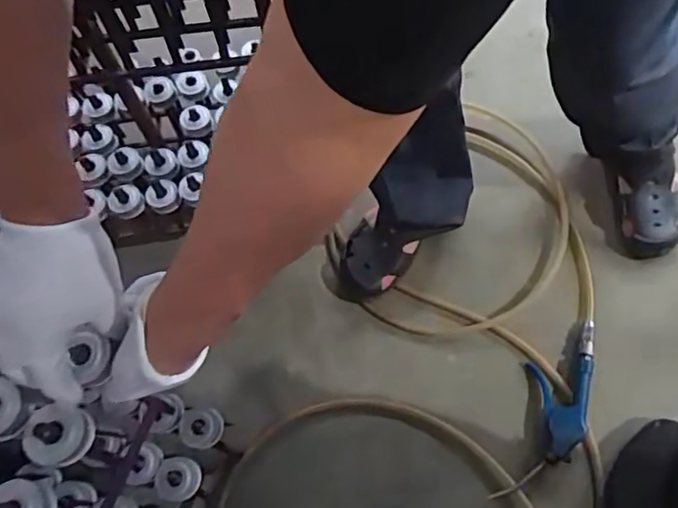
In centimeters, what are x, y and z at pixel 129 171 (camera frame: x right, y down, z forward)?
(-30.9, -12.2, 88.8)

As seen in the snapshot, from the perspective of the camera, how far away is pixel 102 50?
75.9 centimetres

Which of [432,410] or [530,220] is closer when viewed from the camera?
[432,410]

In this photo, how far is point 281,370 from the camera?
826 mm

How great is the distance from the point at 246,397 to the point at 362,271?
239 mm

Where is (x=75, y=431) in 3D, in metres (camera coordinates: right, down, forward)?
(-0.198, 0.134, 0.454)

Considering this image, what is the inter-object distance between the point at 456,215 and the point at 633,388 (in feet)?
1.141

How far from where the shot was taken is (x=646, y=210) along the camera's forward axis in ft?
2.820

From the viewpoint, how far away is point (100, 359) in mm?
453

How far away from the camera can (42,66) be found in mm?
394

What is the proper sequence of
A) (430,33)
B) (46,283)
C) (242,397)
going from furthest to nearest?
(242,397)
(46,283)
(430,33)

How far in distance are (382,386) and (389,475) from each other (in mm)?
116

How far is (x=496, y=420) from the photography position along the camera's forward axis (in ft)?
2.542

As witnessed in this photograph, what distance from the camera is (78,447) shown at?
45.4 cm

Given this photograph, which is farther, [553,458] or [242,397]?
[242,397]

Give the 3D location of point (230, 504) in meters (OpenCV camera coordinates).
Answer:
(-0.135, 0.313, 0.744)

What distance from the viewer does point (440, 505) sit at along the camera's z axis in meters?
0.742

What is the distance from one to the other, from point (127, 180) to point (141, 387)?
0.528 meters

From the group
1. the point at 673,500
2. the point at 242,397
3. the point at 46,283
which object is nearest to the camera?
the point at 46,283

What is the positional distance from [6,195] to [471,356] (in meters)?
0.618

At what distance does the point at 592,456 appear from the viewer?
2.439 ft

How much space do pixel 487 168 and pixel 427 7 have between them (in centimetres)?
73.4

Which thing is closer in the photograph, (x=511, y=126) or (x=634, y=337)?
(x=634, y=337)
